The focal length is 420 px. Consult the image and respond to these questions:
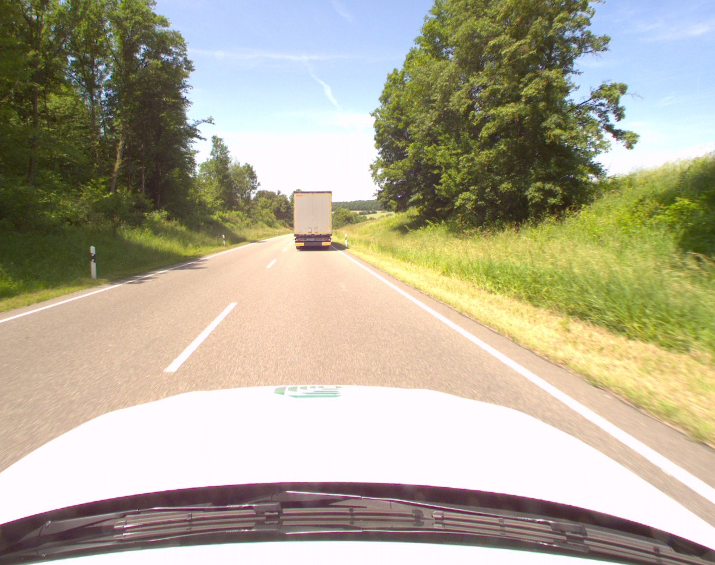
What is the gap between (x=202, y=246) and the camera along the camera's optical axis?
3111 cm

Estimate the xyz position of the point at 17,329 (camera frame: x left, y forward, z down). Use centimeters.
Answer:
(525, 600, 75)

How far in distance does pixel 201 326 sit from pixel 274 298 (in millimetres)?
2693

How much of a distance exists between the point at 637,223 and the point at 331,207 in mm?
17466

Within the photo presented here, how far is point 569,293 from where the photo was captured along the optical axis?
7729 mm

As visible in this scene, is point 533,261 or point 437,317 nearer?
point 437,317

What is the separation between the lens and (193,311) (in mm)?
7637

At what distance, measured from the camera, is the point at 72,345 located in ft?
17.6

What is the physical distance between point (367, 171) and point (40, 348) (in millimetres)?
37655

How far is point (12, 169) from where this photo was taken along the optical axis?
2436cm

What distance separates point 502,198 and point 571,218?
206 inches

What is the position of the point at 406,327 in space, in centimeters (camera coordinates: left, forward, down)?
(-70, 677, 65)

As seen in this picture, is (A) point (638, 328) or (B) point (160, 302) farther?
(B) point (160, 302)

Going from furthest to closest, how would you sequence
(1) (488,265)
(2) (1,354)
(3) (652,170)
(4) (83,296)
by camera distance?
(3) (652,170)
(1) (488,265)
(4) (83,296)
(2) (1,354)

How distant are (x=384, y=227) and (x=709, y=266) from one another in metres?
36.6

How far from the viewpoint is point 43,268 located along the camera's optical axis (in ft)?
47.6

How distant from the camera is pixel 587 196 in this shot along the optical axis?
758 inches

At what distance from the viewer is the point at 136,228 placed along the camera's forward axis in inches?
1124

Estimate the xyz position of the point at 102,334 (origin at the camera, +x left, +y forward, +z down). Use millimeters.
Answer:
(3762, 5891, 769)

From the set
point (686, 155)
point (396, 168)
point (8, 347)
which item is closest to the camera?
point (8, 347)

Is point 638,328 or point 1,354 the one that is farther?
point 638,328

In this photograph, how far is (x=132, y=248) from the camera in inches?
823

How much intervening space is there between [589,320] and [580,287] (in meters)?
0.58
